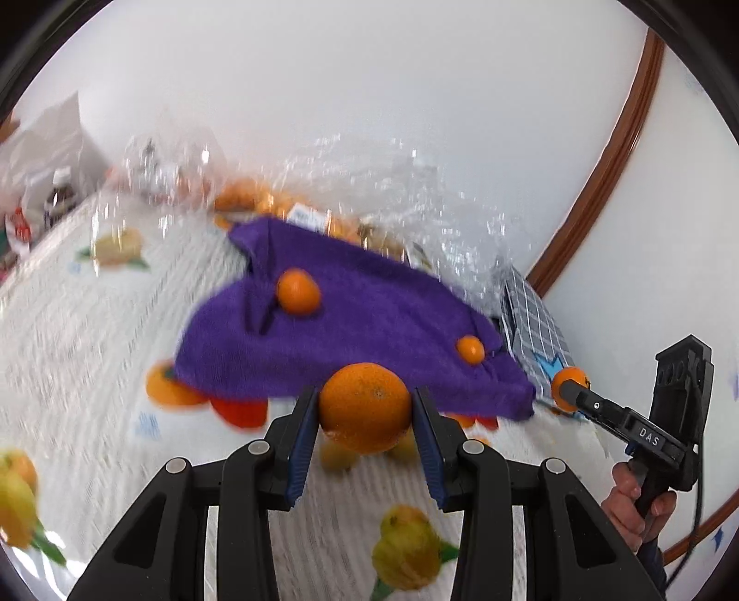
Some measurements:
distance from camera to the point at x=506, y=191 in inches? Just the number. 21.4
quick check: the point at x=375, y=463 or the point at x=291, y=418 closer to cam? point at x=291, y=418
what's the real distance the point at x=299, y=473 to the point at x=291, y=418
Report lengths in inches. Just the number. 0.9
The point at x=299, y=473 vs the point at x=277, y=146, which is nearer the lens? point at x=299, y=473
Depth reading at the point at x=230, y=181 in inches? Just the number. 12.8
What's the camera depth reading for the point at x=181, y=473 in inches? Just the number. 2.4
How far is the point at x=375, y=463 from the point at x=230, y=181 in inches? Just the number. 14.8
